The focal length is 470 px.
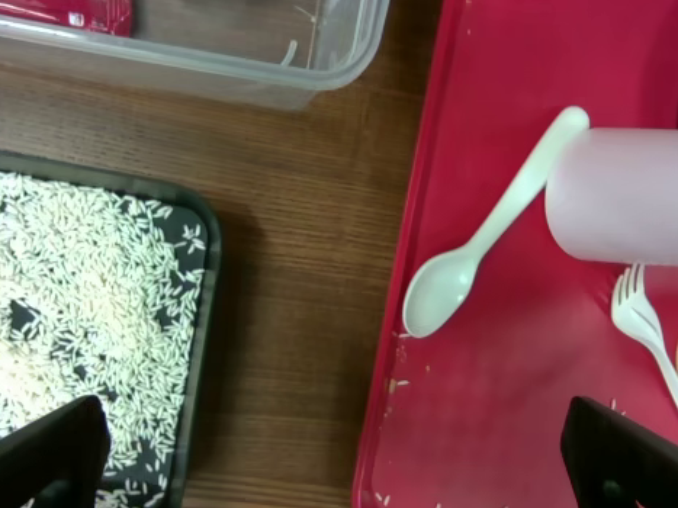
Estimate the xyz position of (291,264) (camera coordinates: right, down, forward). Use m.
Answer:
(-0.026, 0.006, 0.254)

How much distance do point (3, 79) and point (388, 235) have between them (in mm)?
203

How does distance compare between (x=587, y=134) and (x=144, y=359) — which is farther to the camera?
(x=587, y=134)

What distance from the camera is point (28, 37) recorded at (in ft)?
0.60

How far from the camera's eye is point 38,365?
0.23 metres

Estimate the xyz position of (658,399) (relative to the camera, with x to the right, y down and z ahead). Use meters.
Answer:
(0.207, 0.095, 0.303)

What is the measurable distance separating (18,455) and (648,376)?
13.40 inches

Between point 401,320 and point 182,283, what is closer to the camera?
point 182,283

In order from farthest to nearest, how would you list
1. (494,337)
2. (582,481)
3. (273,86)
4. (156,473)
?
(494,337) > (156,473) > (273,86) > (582,481)

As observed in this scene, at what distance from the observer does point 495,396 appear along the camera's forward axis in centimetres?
28.1

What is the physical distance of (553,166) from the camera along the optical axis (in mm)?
264

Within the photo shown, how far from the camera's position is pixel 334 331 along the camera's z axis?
26.2 cm

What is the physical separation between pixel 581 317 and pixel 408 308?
113 millimetres

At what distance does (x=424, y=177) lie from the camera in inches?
10.21

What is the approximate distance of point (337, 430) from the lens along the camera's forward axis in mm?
268

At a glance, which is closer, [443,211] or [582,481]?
[582,481]

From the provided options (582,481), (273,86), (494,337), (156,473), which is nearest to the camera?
(582,481)

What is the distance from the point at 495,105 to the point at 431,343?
0.456 feet

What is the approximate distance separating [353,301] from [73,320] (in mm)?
143

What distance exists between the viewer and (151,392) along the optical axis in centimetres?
24.1

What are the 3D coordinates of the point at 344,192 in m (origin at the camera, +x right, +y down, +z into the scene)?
(0.003, -0.033, 0.255)

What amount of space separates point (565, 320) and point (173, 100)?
0.833 ft

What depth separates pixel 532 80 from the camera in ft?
0.87
